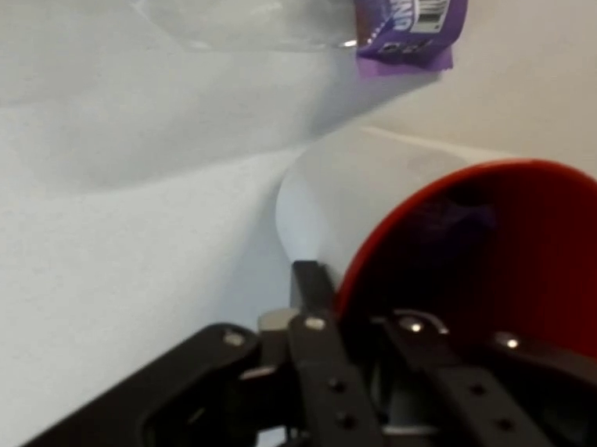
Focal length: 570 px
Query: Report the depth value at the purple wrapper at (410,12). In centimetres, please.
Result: 22.4
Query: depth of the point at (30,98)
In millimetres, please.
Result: 225
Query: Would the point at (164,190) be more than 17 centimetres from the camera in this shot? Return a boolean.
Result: True
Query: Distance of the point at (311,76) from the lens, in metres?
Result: 0.244
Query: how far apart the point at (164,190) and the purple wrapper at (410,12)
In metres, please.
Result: 0.120
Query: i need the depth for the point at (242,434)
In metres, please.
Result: 0.121
